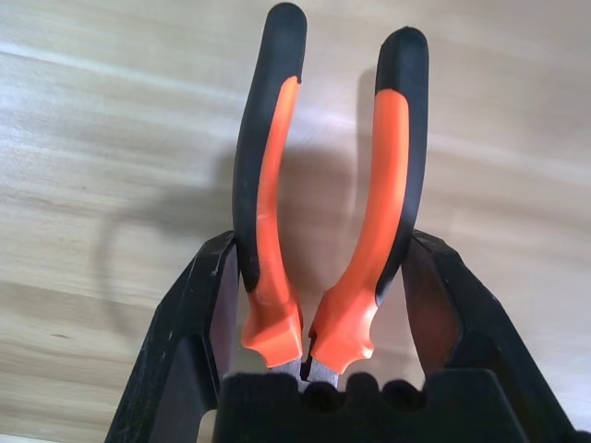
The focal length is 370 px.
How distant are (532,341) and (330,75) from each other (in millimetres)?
127

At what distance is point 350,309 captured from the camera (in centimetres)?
11.1

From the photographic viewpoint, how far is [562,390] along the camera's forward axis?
0.142m

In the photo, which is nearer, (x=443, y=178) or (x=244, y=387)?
(x=244, y=387)

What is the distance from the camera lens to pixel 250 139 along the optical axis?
0.104m

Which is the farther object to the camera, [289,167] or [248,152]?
[289,167]

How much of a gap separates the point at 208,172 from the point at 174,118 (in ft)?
0.074

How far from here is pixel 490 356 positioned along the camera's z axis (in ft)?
0.249

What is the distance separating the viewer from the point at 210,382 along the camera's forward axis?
8.3cm

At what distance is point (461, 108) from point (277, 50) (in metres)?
0.076

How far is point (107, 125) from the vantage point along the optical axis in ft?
0.429

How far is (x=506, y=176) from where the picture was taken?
0.138 m

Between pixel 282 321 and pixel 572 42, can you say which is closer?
pixel 282 321

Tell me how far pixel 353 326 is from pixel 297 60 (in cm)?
8.0

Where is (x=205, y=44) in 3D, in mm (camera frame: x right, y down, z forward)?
(-31, -62, 131)

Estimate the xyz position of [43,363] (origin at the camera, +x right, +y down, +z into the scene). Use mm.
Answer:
(-91, 53, 133)

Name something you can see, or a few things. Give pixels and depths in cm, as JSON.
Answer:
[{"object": "orange-and-black pliers", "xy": [260, 184], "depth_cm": 10.6}]

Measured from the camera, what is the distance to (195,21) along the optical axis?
0.130 metres
